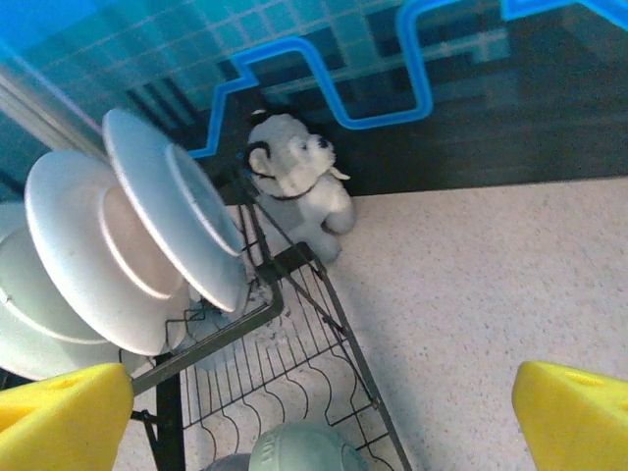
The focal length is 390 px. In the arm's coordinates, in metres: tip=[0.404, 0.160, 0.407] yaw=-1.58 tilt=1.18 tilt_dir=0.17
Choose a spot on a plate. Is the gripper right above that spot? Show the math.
Plate: at (105, 264)
Spot straight below the gripper: below the image
Error right in the image ≈ -0.200 m
Error up in the image ≈ 0.134 m
Image right, in the arm's axes = (cos(yaw), sin(yaw)) = (cos(-1.58), sin(-1.58)) = (-0.009, -1.000)
Image up, in the arm's axes = (-sin(yaw), cos(yaw)) = (1.000, -0.009)
Move = error right × image right + error up × image up = -0.200 × (-0.009, -1.000) + 0.134 × (1.000, -0.009) = (0.136, 0.199) m
Goal = tip + move = (0.404, 0.160) + (0.136, 0.199) = (0.540, 0.359) m
Length of the move = √(0.136² + 0.199²) = 0.241 m
Lined up (within 0.02 m)? 0.241 ≥ 0.02, so no
